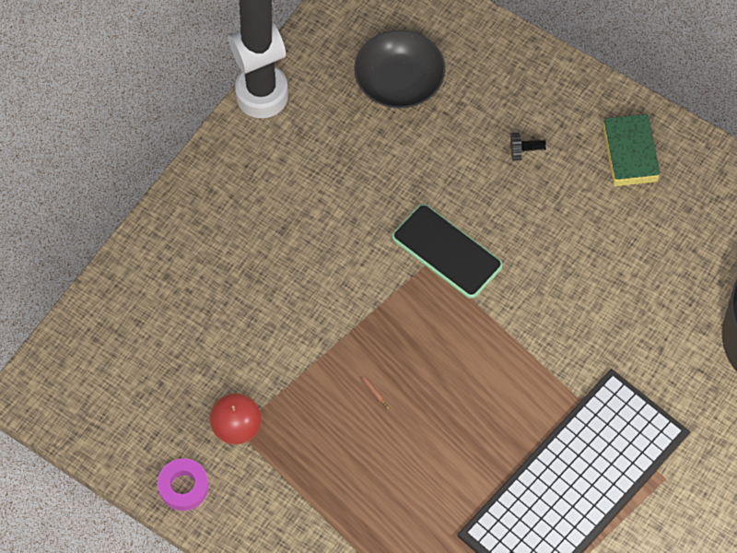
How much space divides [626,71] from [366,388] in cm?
114.0

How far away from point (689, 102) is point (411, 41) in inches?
33.32

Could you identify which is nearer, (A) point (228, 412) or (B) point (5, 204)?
(A) point (228, 412)

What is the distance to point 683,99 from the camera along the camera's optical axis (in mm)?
3529

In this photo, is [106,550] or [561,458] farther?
[106,550]

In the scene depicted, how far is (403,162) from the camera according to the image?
2.780 meters

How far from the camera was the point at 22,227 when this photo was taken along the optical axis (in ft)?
11.260

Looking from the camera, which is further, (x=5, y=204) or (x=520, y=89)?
(x=5, y=204)

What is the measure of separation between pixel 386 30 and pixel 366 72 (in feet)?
0.268

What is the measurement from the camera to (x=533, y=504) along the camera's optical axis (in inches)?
100.43

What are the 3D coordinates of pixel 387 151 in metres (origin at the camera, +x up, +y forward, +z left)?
(0.170, 2.788, -0.026)

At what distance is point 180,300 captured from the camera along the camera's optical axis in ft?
8.837

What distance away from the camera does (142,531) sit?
320.0 centimetres

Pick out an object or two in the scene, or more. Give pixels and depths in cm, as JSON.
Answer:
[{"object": "bowl", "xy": [399, 68], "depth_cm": 284.0}, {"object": "bolt", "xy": [524, 146], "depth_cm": 276.4}]

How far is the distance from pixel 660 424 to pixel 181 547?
24.56 inches

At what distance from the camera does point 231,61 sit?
11.709 ft

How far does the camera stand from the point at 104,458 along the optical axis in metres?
2.599

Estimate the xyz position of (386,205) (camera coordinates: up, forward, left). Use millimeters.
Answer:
(96, 2753, -24)
